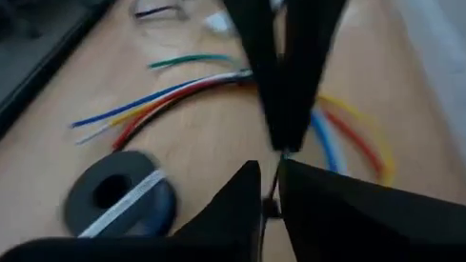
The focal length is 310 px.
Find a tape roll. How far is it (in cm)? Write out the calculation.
Position in the image: (120, 203)
Edge pixels: (69, 193), (174, 193)
Span in pixels = 174 − 69 = 105 px
Physical span ≈ 6.9 cm
Depth = focal length × physical span / span in pixels = 310 × 6.9 / 105 = 20.4 cm
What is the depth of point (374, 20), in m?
0.320
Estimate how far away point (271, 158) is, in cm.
22.7
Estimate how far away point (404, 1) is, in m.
0.330
